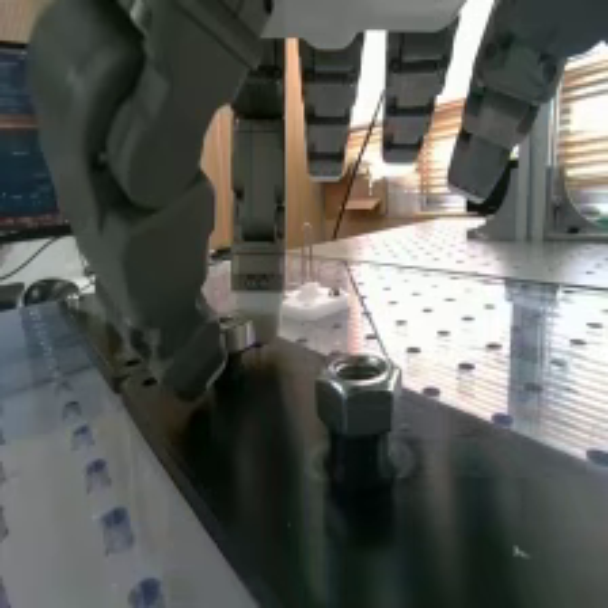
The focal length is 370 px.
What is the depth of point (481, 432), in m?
0.10
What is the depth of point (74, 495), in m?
0.10
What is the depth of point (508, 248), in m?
0.38
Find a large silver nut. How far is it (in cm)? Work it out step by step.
Position in the image: (356, 394)
Edges: (318, 396), (394, 396)
Size in pixels = 394 - 318 = 76 px
Physical size ≈ 1.8 cm
Depth = focal length × physical size / size in pixels = 370 × 1.8 / 76 = 8.8 cm
